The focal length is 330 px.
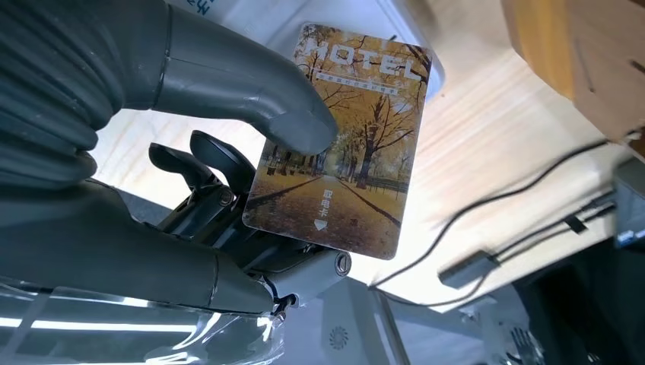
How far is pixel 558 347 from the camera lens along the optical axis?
665mm

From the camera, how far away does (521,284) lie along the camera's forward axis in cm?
70.6

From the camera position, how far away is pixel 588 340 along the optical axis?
640 millimetres

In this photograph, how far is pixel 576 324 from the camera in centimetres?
65.5
